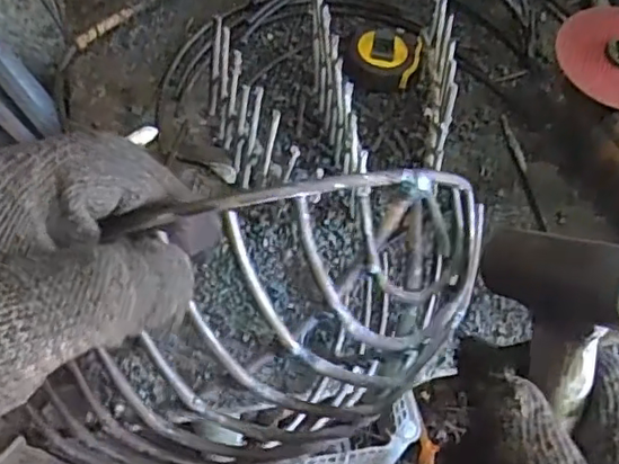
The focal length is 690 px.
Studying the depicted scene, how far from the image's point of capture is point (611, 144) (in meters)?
0.49

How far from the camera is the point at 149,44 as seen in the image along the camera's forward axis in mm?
586

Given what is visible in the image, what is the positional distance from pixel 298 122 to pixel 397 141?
8.1cm

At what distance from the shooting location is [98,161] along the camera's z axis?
0.23m

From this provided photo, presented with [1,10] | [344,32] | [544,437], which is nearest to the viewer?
[544,437]

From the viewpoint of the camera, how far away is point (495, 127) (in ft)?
1.85

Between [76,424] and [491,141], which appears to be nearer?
[76,424]

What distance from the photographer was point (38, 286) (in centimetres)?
19.5

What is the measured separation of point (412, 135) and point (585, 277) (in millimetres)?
319

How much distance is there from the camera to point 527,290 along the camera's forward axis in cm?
26.9

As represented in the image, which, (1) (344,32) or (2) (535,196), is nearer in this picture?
(2) (535,196)

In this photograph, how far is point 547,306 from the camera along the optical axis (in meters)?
0.26

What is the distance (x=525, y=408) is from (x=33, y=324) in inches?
6.52

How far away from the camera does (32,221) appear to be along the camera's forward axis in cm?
21.4

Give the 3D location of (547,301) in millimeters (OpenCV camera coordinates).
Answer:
(91, 26, 261)

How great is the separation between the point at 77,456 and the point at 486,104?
427 millimetres

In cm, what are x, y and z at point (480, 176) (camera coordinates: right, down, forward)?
(13.6, -4.4, 54.5)

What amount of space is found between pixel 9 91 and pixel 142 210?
1104mm

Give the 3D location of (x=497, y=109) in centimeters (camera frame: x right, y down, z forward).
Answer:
(15.9, -10.3, 57.7)

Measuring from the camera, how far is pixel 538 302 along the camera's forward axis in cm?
26.5

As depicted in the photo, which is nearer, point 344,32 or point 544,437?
point 544,437

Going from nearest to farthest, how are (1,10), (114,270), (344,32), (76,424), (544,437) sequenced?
(114,270) < (544,437) < (76,424) < (344,32) < (1,10)

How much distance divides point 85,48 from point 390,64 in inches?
9.92
